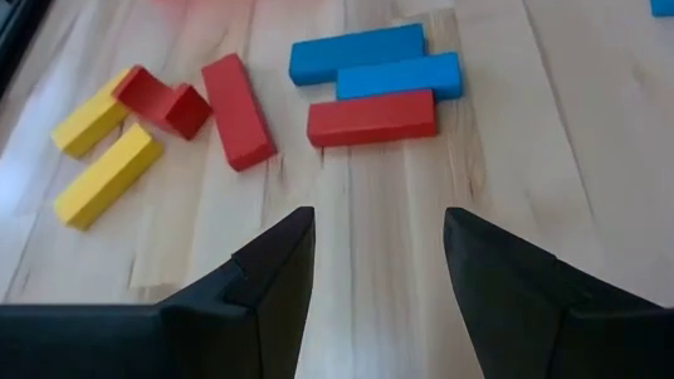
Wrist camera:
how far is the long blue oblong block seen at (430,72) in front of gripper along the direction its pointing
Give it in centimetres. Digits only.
14.9
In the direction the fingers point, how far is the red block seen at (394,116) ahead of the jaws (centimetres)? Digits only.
13.3
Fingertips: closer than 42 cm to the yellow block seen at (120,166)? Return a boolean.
True
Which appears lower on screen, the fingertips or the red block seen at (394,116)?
The fingertips
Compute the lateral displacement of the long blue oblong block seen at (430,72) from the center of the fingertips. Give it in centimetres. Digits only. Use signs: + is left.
-4.0
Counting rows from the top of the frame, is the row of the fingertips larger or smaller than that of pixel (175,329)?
Smaller
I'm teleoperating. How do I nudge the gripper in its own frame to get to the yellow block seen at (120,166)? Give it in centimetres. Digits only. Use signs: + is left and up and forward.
[16.1, -4.3, 15.3]
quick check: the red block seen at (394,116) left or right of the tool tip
right
